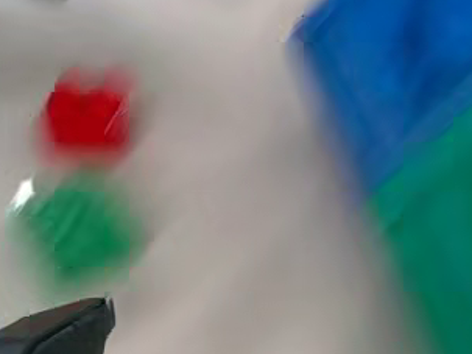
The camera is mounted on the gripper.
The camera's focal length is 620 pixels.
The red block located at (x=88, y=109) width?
Approx. 3.4 cm

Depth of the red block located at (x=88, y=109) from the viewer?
Approx. 24.2 cm

